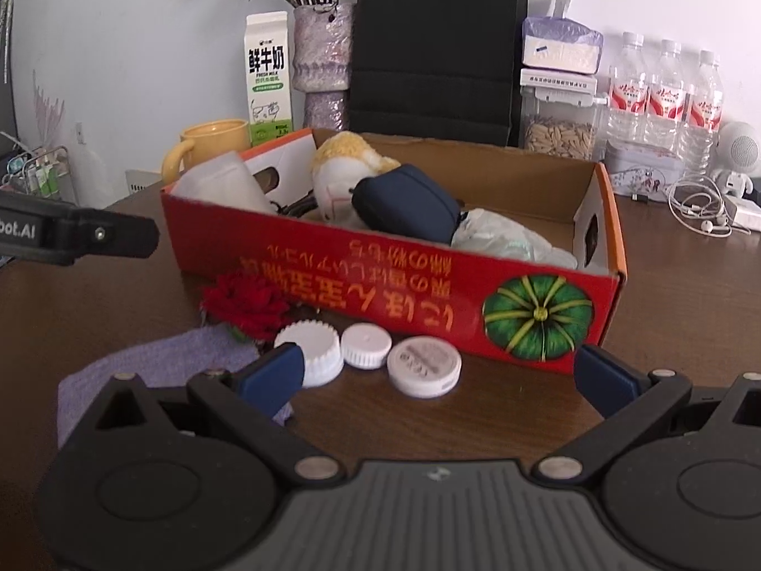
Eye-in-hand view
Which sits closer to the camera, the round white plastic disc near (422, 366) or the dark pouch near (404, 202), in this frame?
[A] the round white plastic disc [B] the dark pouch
A
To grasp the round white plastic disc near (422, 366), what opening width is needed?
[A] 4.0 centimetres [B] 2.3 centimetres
A
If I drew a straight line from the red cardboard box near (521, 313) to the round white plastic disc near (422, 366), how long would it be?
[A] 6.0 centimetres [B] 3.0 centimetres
A
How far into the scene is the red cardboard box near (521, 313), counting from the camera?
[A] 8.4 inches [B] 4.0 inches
A
